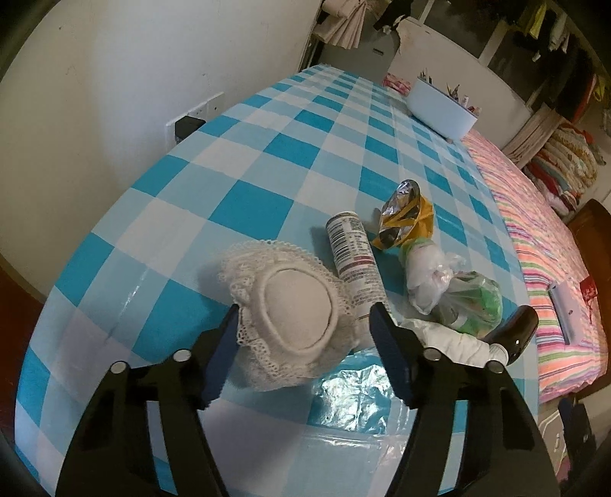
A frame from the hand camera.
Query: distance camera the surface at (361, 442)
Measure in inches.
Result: 4.3 in
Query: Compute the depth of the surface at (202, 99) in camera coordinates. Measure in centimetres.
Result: 48.2 cm
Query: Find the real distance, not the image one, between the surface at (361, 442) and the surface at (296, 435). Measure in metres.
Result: 0.044 m
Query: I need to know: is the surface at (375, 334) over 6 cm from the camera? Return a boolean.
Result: True
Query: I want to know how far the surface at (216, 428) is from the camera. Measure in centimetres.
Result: 9.6 cm
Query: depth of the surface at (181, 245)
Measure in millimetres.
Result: 153 mm
